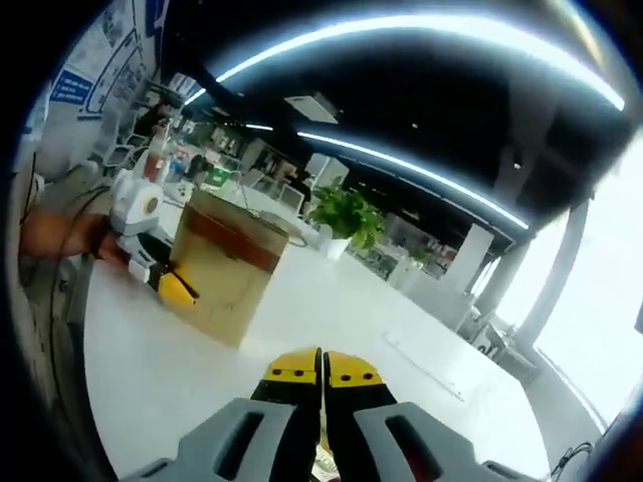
### Compute the norm of the vector from the spot at pixel <216, 87> to the spot at pixel <216, 299>.
[A] 20722 millimeters [B] 6720 millimeters [C] 3827 millimeters [D] 11801 millimeters
B

### What depth would a depth sensor at the camera report for the spot at pixel <251, 346>?
[A] 130 millimeters [B] 263 millimeters
B

### Distance from the spot at pixel <333, 222> to the spot at pixel <283, 246>?
[A] 257 millimeters [B] 692 millimeters [C] 422 millimeters
B

